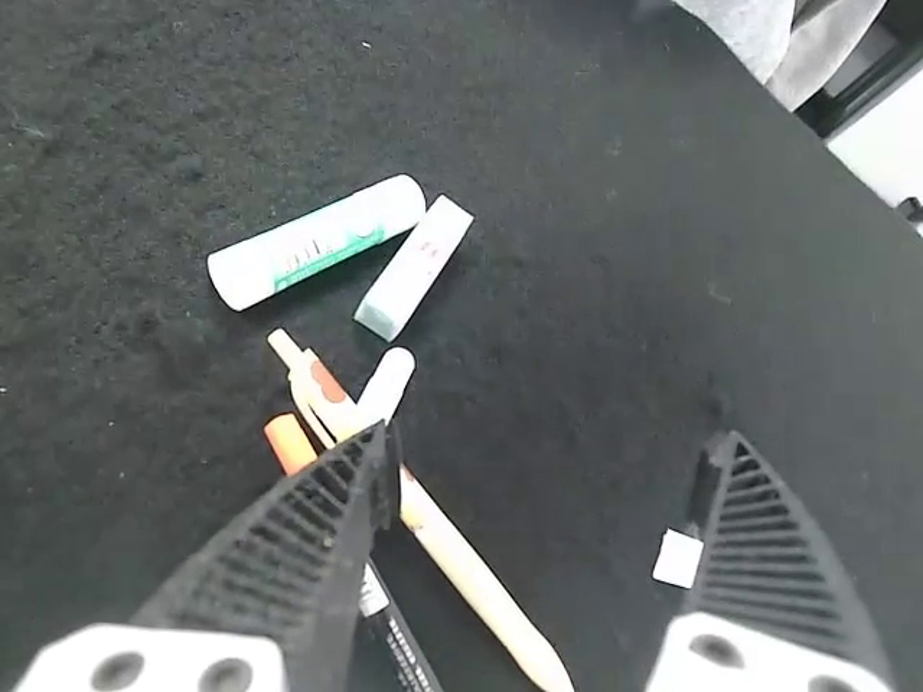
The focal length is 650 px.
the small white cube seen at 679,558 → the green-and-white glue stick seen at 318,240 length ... 6.8in
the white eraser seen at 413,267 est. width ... 0.6in
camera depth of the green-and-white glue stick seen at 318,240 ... 8.9in
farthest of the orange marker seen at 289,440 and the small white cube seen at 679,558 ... The small white cube
